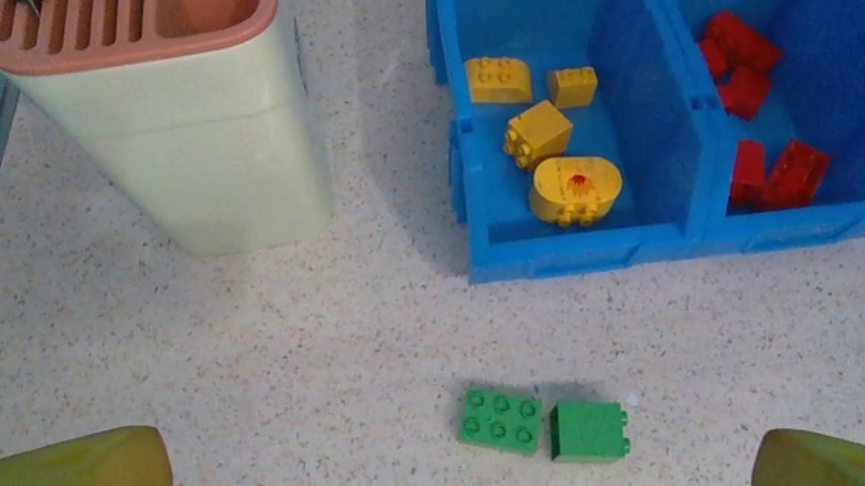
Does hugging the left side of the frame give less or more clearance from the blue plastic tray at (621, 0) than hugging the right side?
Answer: More.
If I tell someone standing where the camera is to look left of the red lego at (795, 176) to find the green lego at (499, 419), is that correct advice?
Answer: Yes.
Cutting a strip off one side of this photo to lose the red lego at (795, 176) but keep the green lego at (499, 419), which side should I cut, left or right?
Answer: Right.
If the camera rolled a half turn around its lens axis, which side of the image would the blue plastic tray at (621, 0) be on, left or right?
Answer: Left.
